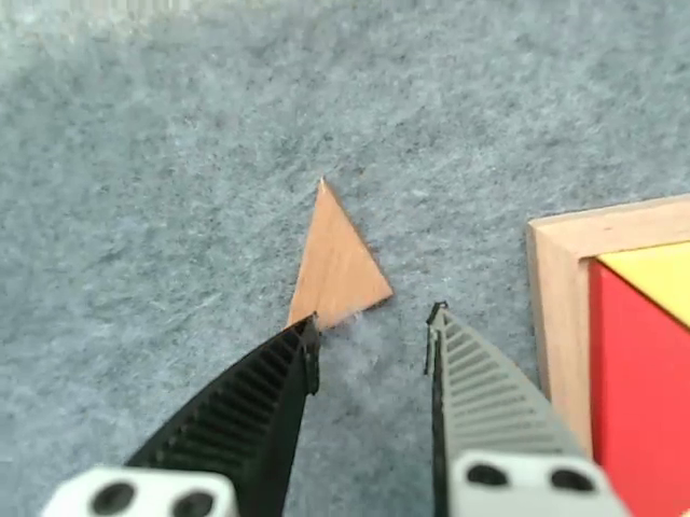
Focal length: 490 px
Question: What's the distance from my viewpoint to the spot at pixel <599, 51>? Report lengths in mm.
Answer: 111

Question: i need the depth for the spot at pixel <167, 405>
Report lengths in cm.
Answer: 14.7

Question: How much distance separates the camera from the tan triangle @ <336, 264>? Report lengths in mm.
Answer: 129

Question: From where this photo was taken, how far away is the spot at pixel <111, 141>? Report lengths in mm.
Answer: 125

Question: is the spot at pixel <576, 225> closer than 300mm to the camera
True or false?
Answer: True

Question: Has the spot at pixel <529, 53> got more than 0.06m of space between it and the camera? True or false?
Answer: True

